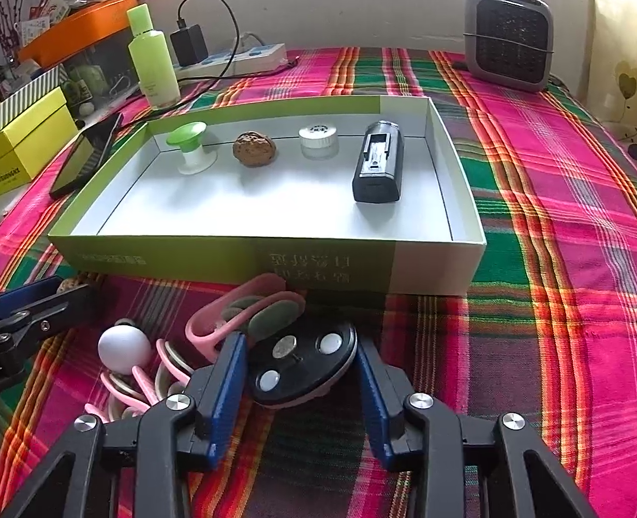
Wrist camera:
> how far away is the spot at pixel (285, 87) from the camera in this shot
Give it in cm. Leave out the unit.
33.3
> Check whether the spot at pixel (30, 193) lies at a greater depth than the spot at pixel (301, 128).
yes
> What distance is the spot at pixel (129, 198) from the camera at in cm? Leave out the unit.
21.8
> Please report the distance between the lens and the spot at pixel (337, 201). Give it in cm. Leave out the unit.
18.6
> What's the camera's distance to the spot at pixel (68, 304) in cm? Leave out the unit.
12.0
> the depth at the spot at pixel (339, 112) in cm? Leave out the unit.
21.8
